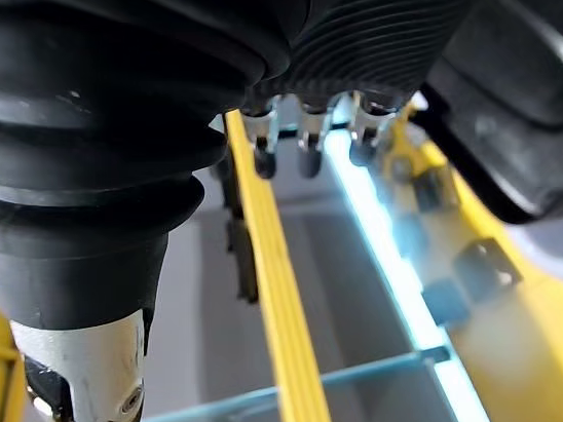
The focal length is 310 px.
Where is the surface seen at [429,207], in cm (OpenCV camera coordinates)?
(35.2, -0.7, 75.7)

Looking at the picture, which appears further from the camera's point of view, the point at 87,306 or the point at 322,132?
the point at 322,132

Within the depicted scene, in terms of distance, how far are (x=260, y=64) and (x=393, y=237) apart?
95.6 cm

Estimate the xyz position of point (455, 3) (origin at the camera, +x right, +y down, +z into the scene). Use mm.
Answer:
(43, -51, 79)

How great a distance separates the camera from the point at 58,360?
6.1 cm

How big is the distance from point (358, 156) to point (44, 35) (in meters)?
0.163

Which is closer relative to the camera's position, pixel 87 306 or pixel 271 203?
pixel 87 306

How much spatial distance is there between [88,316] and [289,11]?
0.235 ft

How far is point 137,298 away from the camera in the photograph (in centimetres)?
6.6

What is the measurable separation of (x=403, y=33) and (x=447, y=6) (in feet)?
0.036

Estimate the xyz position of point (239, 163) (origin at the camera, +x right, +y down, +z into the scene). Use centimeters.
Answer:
(-8.3, -9.3, 61.1)

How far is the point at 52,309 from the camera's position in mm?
56

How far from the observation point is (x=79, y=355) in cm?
6.3

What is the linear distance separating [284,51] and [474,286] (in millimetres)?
741

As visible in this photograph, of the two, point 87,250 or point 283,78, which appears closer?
point 87,250

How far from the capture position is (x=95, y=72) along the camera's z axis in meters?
0.042

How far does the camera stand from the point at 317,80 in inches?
3.90

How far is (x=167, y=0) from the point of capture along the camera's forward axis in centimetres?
4.3

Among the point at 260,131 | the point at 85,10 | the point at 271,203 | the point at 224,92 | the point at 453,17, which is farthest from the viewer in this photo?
the point at 271,203

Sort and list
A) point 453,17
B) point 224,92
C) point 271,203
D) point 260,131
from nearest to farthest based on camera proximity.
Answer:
1. point 224,92
2. point 453,17
3. point 260,131
4. point 271,203

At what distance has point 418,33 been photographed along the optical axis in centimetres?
8.6

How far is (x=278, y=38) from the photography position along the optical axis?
63 millimetres

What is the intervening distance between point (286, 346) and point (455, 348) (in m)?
0.630
